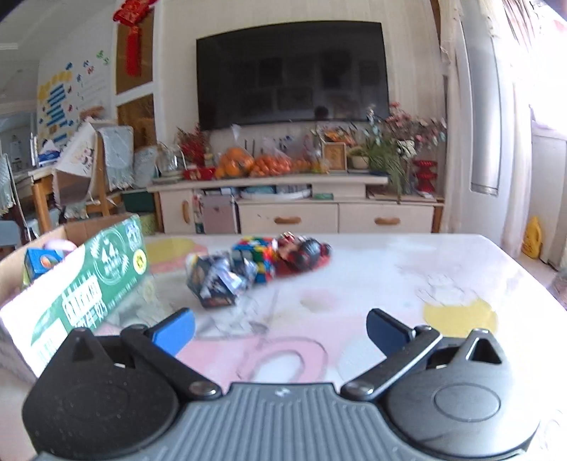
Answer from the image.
the depth at the red toy car at 301,252? Reply in plain English. It's roughly 14.0 inches from the lens.
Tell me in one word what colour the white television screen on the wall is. Black
I want to know how far the colour cube at 253,257 is from the camera. Reply in plain English. Depth: 13.7 inches.
Estimate the camera's range to the table at 408,270. Reply in plain English. It's about 14.5 inches away.
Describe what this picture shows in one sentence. A black gripper with blue pads faces a few small colourful items on a pale patterned surface, with an open carton to the left and a television above a white cabinet behind.
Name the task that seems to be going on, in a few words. Picking up small toy-like items
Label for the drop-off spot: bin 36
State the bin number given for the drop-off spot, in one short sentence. The drop-off spot is bin 36.
